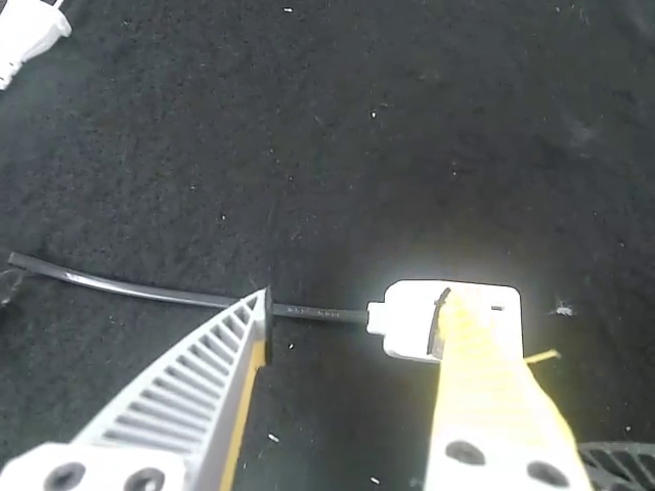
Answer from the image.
Q1. Camera-wise, the table located at (338,123) or the surface at (525,403), which is closer?
A1. the surface at (525,403)

Q2. dist the table located at (338,123) to the surface at (525,403)?
A2. 15.5cm

Q3. Estimate the real-world distance between the surface at (216,412) and the surface at (267,205).
A3. 11.7cm

Q4. Could you estimate how far the surface at (267,205) is from the camera?
A4. 19.2cm

